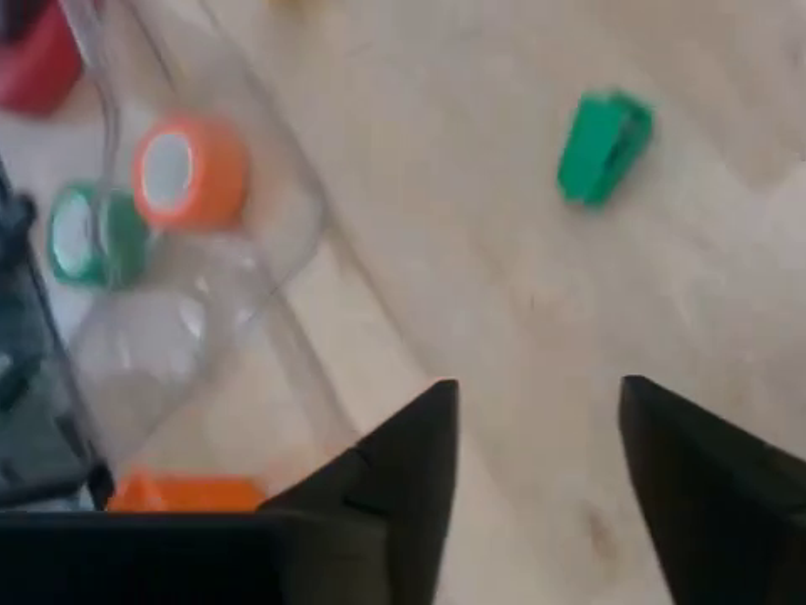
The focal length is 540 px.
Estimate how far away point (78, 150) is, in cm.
37.9
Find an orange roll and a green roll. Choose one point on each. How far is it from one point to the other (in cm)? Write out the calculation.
Orange roll: at (190, 160), depth ~ 27.5 cm
Green roll: at (89, 268), depth ~ 31.5 cm
Difference in the image plane ~ 9.7 cm
Depth difference = 31.5 - 27.5 = 4.0 cm
Total distance = sqrt(difference in the image plane**2 + depth difference**2) = sqrt(9.7**2 + 4.0**2) = 10.5 cm
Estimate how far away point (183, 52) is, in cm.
32.8
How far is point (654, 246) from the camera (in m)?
0.192
